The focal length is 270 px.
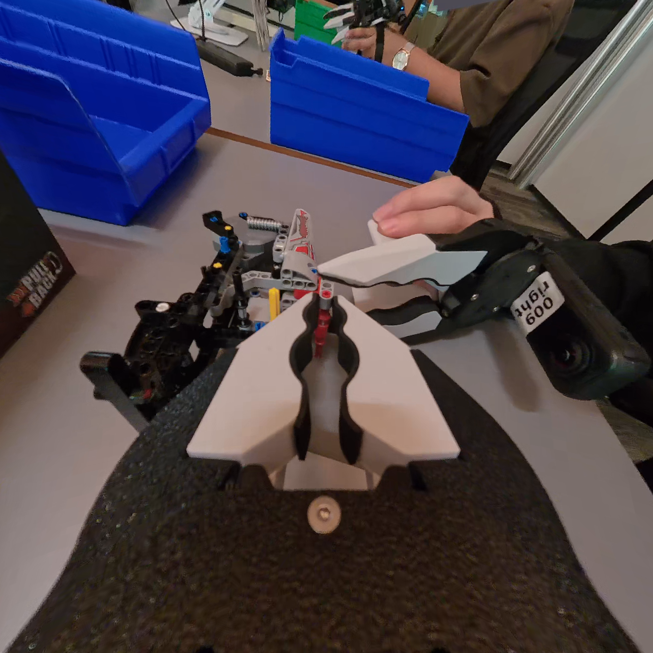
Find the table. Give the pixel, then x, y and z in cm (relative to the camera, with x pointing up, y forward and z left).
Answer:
[63,441], at (-5.8, 13.8, 13.2)

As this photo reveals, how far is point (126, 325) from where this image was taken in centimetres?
18.4

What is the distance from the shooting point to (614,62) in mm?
2380

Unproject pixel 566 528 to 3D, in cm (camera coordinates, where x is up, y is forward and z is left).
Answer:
(-12.6, 17.2, -15.1)

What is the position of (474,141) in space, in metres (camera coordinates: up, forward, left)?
(0.571, 0.844, -0.455)

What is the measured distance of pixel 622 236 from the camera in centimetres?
215.9

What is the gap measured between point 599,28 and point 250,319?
1200 millimetres

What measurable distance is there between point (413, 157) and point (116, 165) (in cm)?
40.2

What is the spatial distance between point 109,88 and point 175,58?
0.286 feet

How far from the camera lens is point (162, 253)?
0.756 feet

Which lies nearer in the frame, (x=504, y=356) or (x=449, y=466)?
(x=449, y=466)

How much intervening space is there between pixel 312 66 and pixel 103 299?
1.193ft

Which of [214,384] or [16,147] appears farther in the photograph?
[16,147]

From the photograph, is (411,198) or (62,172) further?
(62,172)

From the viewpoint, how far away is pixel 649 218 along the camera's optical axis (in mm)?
2013

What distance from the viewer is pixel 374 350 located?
0.096 m

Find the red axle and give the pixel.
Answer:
[322,327]

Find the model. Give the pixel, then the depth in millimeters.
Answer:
(226, 289), 158 millimeters

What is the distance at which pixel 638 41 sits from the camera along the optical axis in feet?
7.335

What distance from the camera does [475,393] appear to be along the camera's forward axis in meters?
0.219
